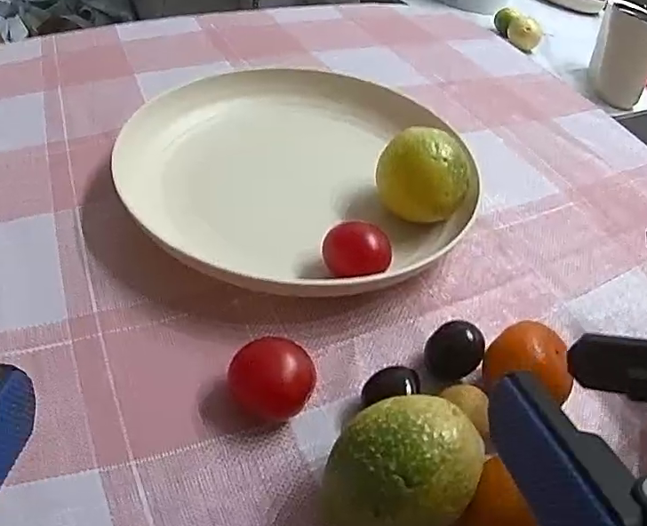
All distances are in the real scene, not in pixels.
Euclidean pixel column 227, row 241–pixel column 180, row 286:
0.03 m
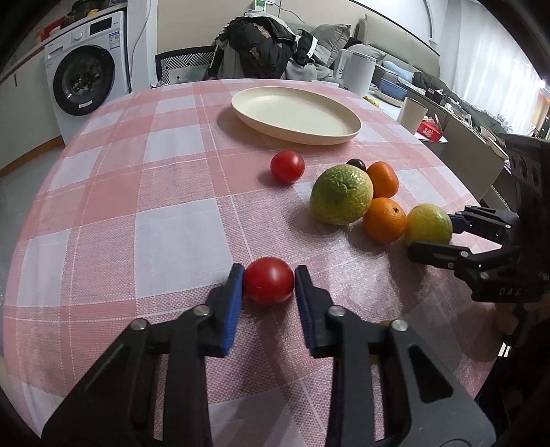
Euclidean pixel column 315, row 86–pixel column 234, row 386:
0.60 m
